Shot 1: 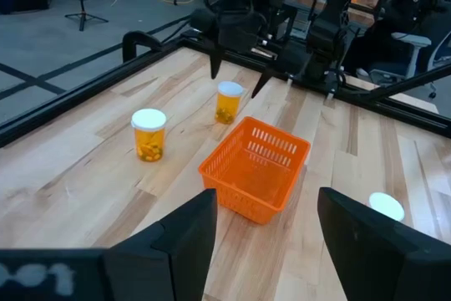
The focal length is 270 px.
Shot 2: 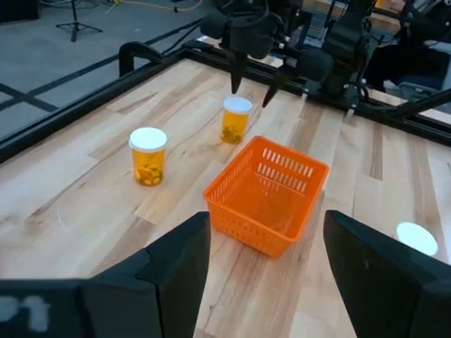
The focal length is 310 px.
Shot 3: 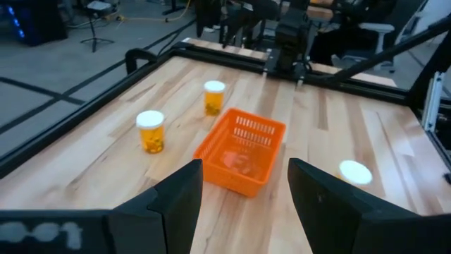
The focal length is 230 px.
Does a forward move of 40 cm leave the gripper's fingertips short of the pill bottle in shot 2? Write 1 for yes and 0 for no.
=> 0
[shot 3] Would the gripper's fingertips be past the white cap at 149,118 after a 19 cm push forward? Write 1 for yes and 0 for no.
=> 0
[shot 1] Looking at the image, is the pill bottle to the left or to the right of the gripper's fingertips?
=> left
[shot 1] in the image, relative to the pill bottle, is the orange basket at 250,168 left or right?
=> right
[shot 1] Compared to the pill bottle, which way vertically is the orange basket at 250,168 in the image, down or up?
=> down
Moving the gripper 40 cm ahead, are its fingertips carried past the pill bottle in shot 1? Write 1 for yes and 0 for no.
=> 1
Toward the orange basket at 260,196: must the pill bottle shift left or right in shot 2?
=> right
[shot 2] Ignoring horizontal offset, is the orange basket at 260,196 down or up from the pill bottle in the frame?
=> down
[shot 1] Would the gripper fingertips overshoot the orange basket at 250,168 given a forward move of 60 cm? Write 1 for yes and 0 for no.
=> 1
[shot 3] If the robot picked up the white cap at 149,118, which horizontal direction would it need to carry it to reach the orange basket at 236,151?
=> right
